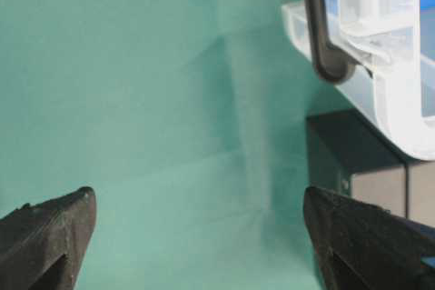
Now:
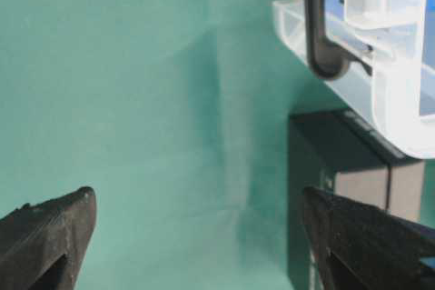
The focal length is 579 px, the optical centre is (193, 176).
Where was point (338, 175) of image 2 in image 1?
[354, 175]
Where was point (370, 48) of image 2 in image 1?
[369, 53]
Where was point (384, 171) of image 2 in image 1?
[401, 170]
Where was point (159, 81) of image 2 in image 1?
[174, 90]
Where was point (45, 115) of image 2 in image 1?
[65, 130]
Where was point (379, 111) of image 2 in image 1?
[381, 114]
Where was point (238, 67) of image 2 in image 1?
[251, 72]
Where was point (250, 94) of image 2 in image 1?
[265, 98]
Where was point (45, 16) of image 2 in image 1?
[60, 35]
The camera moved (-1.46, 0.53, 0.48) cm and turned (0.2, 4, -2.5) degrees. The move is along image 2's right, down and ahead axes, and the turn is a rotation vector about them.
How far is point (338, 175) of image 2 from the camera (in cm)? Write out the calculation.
Same point in image 1: (354, 175)
Lens distortion: small
Corrected for the turn = (354, 175) rotated by (-0.2, -4, 2.5) degrees = (311, 183)
Parallax in x = 311 - 338 = -27 px
Pixels from centre = 311 - 193 = 118 px
Depth = (focal length · move right - pixels from centre · move ahead) / parallax = (579 · (-1.46) - 118 · 0.48) / (-27) = (-845.34 - 56.64) / (-27) = -901.98 / (-27) = 33.4 cm
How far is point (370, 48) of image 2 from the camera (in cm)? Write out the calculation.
Same point in image 1: (369, 53)
Lens distortion: small
Corrected for the turn = (369, 53) rotated by (-0.2, -4, 2.5) degrees = (331, 64)
Parallax in x = 331 - 370 = -39 px
Pixels from centre = 331 - 193 = 138 px
Depth = (focal length · move right - pixels from centre · move ahead) / parallax = (579 · (-1.46) - 138 · 0.48) / (-39) = (-845.34 - 66.24) / (-39) = -911.58 / (-39) = 23.4 cm
